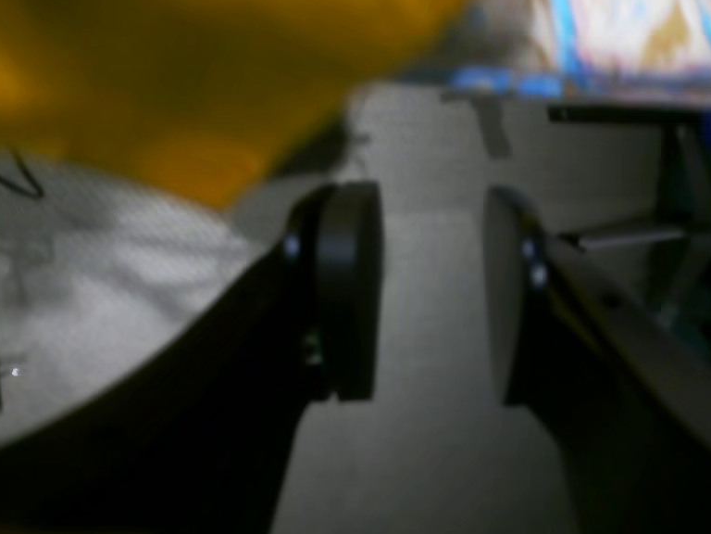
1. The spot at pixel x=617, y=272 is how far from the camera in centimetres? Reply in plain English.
Approximately 113.7 cm.
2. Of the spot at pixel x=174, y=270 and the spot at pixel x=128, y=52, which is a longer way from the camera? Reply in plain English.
That would be the spot at pixel x=174, y=270.
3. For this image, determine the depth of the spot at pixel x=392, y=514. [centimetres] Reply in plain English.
The depth is 111.1 cm.
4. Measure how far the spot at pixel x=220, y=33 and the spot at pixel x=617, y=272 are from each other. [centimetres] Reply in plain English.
Close to 123.1 cm.
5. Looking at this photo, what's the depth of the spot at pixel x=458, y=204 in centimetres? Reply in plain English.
Looks like 99.3 cm.
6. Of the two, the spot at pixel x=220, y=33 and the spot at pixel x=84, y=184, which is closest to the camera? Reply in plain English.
Going with the spot at pixel x=220, y=33.
